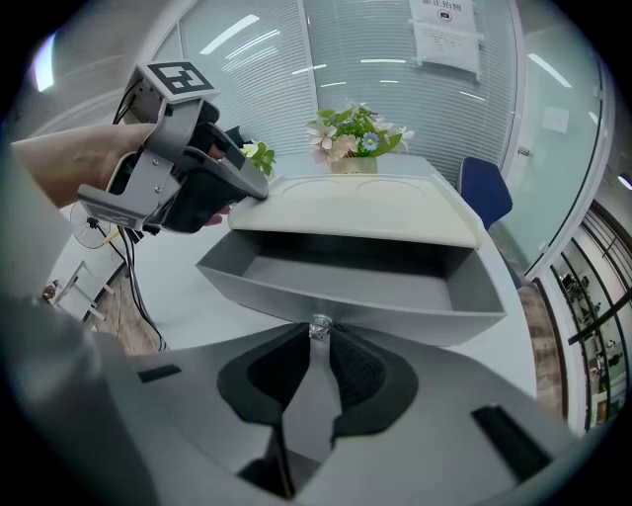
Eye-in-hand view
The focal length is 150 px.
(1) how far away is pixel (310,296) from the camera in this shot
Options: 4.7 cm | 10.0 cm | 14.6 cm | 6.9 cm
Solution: 10.0 cm
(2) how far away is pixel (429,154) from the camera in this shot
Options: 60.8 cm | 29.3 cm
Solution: 60.8 cm
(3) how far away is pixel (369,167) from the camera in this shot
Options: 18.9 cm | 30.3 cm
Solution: 30.3 cm
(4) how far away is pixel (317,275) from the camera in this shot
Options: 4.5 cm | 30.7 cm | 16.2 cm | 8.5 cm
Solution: 16.2 cm
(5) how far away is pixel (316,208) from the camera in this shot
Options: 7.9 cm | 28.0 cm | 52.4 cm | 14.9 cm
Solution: 14.9 cm
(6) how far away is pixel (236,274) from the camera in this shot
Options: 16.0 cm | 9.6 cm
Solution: 16.0 cm
